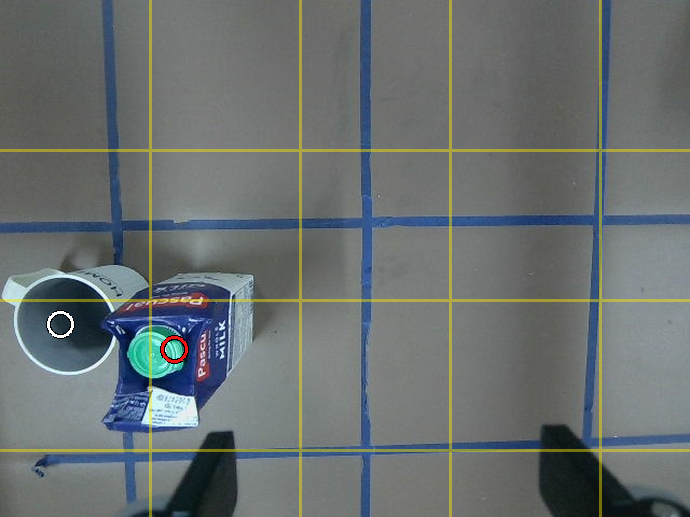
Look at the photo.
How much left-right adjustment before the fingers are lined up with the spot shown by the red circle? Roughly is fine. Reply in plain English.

119 millimetres to the left, approximately.

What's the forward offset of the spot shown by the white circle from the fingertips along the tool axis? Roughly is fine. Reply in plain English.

About 293 millimetres along the axis.

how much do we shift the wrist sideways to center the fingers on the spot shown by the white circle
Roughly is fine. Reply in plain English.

Best guess: 275 millimetres to the left.

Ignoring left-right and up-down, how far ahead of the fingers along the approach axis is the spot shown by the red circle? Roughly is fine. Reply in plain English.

Looks like 149 millimetres.

